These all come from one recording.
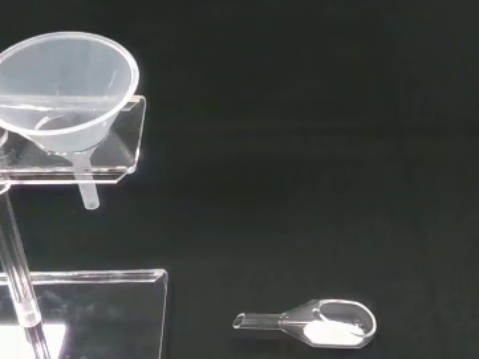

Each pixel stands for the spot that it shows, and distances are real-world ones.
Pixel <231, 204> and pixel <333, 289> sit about 0.13 meters from each other.
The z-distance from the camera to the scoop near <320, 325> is 0.60 meters.
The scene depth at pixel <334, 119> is 0.81 meters.
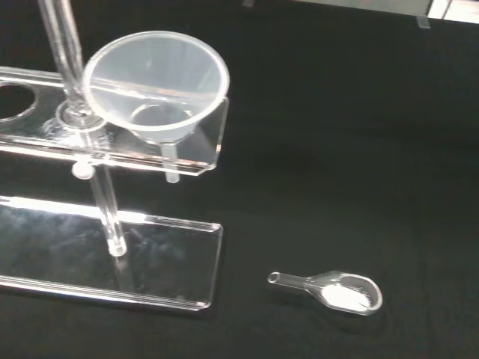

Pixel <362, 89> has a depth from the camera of 0.67 meters.
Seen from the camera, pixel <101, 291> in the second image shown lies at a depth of 0.43 meters.
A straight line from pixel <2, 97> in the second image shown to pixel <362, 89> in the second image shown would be 0.47 meters long.
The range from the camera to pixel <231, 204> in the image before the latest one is 0.72 meters.
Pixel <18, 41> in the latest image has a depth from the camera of 0.69 meters.
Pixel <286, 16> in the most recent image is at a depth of 0.80 meters.
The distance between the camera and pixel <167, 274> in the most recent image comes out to 0.45 meters.
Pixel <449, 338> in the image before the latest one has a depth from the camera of 0.61 meters.
